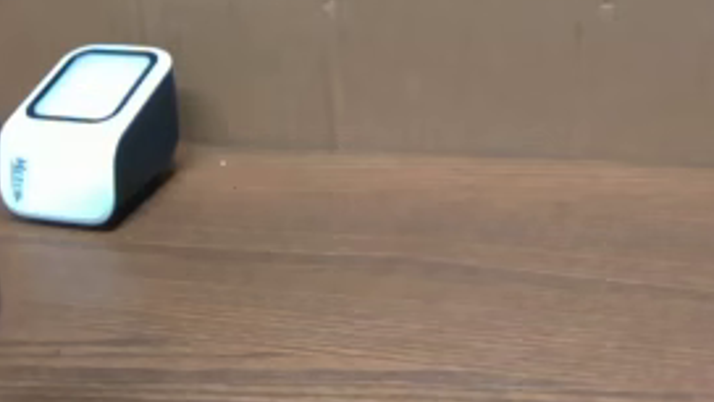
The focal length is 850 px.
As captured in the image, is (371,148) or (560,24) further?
(371,148)

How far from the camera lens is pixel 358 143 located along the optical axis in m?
0.658

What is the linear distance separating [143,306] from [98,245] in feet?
0.269

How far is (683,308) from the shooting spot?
0.450m

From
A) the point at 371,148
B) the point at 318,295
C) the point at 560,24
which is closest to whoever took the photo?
the point at 318,295

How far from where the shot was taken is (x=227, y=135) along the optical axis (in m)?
0.681

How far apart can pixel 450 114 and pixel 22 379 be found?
351 millimetres

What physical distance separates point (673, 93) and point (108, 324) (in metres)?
0.400

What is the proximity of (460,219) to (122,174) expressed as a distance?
220 mm

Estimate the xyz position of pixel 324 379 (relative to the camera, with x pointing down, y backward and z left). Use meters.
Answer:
(0.085, -0.409, 0.016)

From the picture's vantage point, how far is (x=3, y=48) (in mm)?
695

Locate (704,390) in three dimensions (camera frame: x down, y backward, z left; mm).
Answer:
(86, -392, -158)

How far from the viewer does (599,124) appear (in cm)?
60.8

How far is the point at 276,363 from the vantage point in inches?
16.67

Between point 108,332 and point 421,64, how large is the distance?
29.7 centimetres

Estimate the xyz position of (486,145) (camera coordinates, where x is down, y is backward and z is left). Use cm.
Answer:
(-4.1, -63.5, -9.6)

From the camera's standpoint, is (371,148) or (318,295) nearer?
(318,295)

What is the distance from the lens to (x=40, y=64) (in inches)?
27.27

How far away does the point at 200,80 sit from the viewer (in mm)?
664

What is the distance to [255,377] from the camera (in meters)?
0.413

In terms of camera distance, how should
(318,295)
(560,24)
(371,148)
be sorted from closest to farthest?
(318,295) < (560,24) < (371,148)

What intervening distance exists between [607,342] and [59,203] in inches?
13.73

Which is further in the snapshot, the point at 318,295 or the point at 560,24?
the point at 560,24
